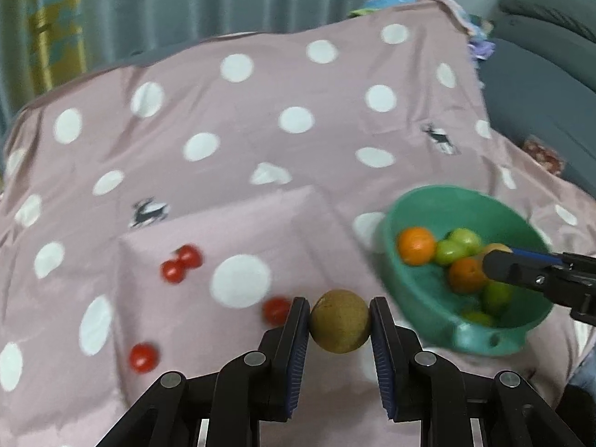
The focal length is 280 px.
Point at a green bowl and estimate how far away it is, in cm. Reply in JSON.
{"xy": [435, 319], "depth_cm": 21.3}
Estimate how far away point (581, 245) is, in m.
0.42
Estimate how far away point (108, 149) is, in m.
0.40
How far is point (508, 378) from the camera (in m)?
0.06
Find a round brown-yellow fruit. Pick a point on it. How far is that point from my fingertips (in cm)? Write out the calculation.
Where the fingertips would meet: pixel (339, 305), depth ≈ 13.1 cm
Round brown-yellow fruit: pixel (341, 319), depth ≈ 10.5 cm
Ahead = object depth - fingertip depth = 10.5 - 13.1 = -2.6 cm
Right of the fingertips ≈ 0.1 cm
Down from the fingertips ≈ -0.1 cm
Total distance = √(ahead² + right² + down²) = √((-2.6)² + 0.1² + (-0.1)²) = 2.6 cm
